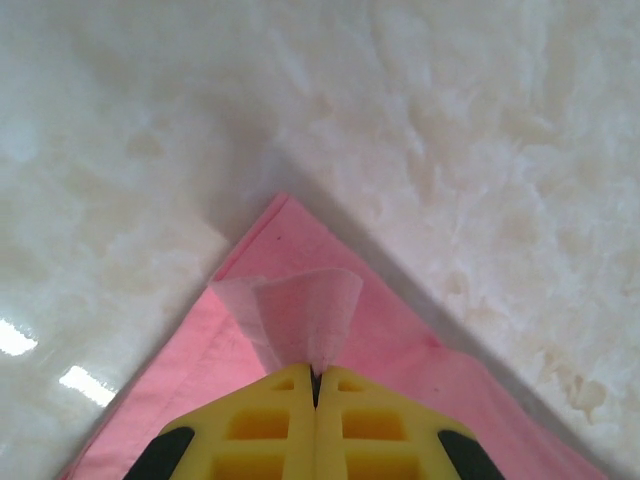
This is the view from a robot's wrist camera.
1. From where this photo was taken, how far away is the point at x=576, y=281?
Approx. 252mm
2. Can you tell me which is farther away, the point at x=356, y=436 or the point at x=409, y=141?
The point at x=409, y=141
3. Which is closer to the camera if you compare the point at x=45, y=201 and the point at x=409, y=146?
The point at x=45, y=201
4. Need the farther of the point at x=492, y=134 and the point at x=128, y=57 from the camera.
The point at x=492, y=134
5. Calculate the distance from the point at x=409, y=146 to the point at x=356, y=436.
Approx. 157mm
